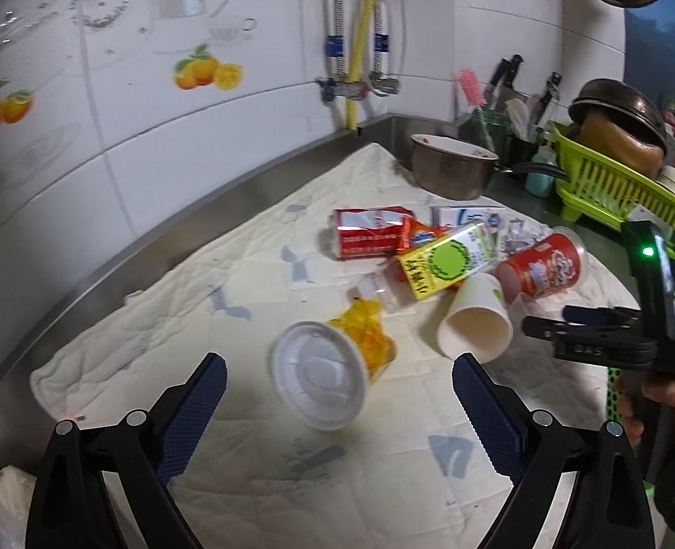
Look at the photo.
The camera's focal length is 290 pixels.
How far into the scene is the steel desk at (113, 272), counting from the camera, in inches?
9.3 in
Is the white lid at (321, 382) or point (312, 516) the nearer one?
Point (312, 516)
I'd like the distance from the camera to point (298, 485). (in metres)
0.191 m
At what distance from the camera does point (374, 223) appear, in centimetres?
36.3 cm
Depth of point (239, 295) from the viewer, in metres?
0.354 m
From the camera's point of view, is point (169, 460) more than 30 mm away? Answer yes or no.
Yes
